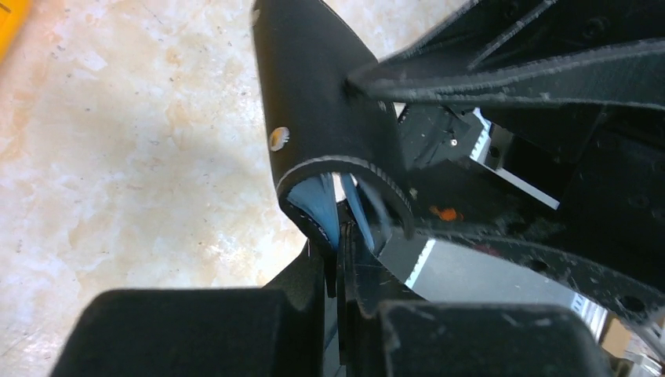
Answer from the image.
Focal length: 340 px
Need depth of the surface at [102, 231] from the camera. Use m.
Roughly 0.257 meters
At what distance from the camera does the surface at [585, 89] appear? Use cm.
Roughly 9.3 centimeters
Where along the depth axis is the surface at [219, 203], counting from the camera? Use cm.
Roughly 29.9 centimeters
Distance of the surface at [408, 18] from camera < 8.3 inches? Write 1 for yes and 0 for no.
0
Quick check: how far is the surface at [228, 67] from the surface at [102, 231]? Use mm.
Roughly 169 millimeters
